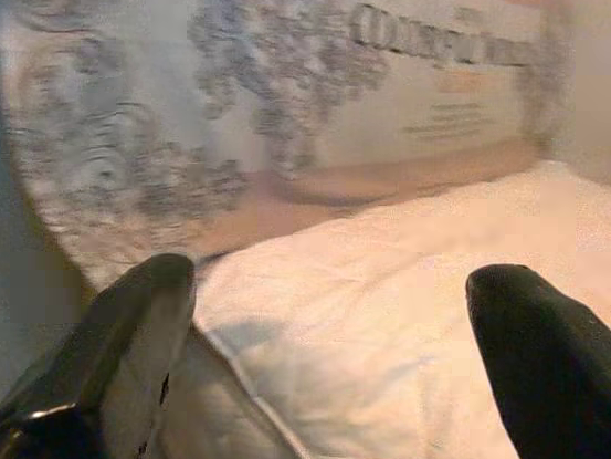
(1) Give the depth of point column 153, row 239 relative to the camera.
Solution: Around 48.7 centimetres.
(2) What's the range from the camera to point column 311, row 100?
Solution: Around 62.8 centimetres.
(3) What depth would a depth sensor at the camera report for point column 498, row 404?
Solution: Around 8.9 centimetres.
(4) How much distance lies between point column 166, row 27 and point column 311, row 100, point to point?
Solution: Around 23.0 centimetres.
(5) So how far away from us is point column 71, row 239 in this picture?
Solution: Around 42.0 centimetres.
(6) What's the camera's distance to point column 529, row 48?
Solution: Around 107.7 centimetres.
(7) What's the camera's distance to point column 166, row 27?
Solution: Around 45.4 centimetres.
